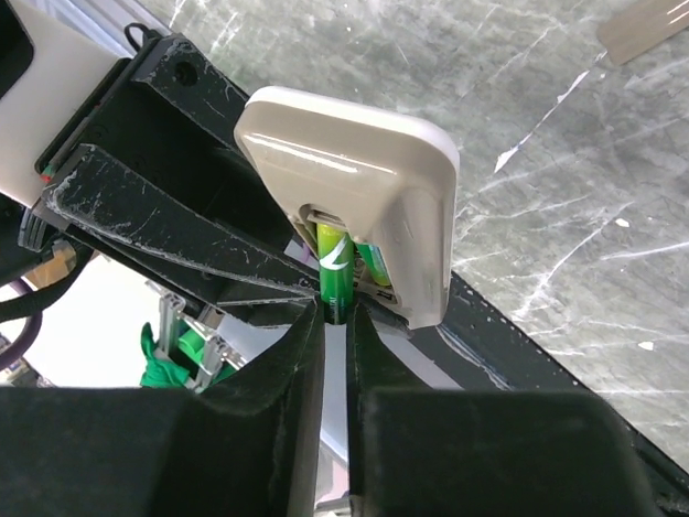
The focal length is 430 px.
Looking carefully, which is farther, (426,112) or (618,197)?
(426,112)

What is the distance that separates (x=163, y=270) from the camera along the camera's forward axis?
161 millimetres

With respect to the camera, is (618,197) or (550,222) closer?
(618,197)

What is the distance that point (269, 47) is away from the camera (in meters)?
0.37

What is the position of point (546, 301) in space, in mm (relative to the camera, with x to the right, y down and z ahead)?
(165, 35, 350)

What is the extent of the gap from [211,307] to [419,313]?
0.313ft

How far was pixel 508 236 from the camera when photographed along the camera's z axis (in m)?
0.34

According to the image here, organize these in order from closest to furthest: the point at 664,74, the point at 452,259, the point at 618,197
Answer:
the point at 664,74
the point at 618,197
the point at 452,259

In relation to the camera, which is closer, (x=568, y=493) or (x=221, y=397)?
(x=568, y=493)

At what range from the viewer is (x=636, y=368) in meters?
0.34

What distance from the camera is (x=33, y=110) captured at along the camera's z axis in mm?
133

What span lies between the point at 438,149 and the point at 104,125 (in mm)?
112

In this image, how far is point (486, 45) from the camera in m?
0.27

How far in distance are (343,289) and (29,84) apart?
11.3cm

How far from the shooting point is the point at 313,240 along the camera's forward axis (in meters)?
0.12

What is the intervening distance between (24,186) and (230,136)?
0.214ft

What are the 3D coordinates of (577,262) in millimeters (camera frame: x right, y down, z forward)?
(172, 3, 315)

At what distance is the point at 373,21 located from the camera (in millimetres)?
302

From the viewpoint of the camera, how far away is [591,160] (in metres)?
0.27

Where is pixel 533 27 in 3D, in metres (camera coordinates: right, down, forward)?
(0.110, -0.135, 0.247)

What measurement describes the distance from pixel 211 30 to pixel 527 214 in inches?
12.69

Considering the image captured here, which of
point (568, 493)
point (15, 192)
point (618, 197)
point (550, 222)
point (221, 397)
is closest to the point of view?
point (568, 493)

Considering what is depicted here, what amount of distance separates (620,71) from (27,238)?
1.017 feet
